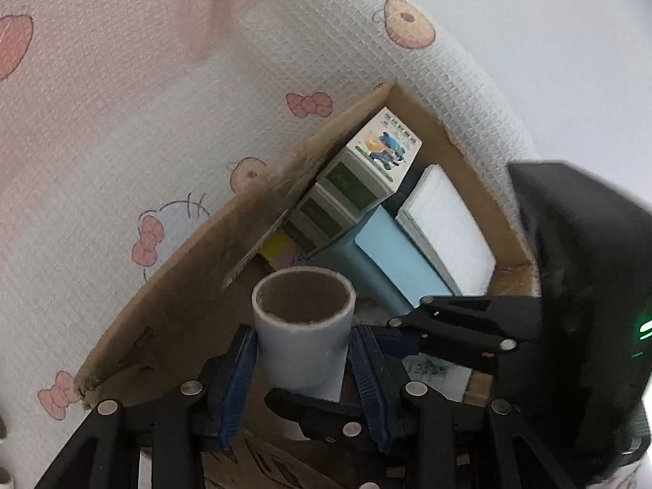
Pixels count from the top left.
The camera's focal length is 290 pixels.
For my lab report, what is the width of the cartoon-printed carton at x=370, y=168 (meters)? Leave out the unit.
0.047
